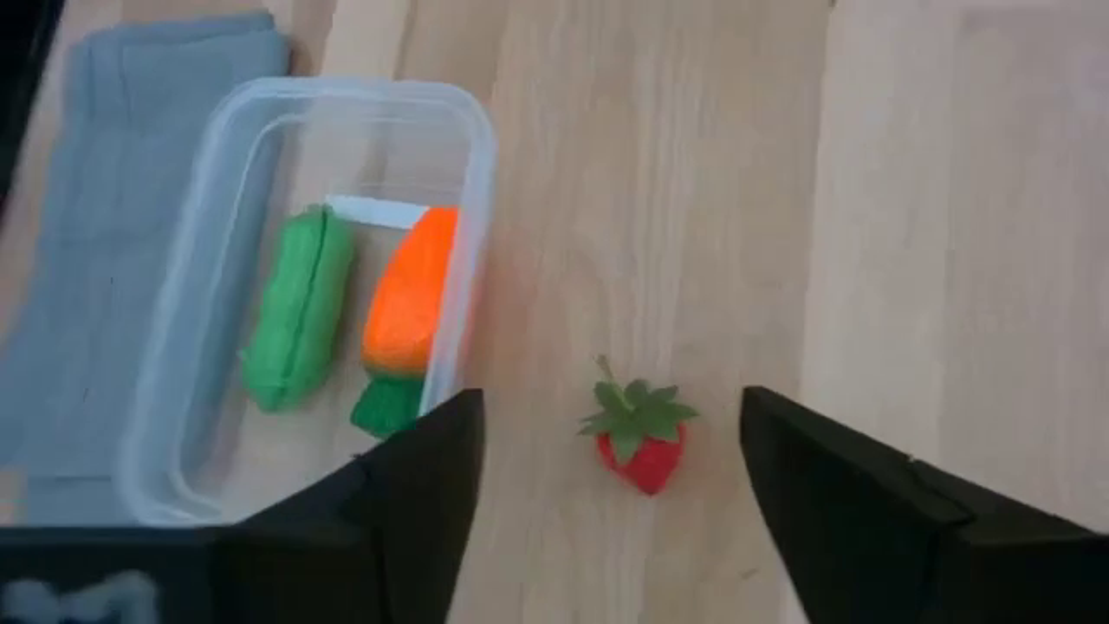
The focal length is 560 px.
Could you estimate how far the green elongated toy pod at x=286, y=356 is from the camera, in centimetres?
22.3
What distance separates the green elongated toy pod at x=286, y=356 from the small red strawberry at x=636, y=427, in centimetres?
14.0
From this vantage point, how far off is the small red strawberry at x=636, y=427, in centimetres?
18.9
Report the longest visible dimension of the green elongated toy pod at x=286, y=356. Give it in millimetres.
86
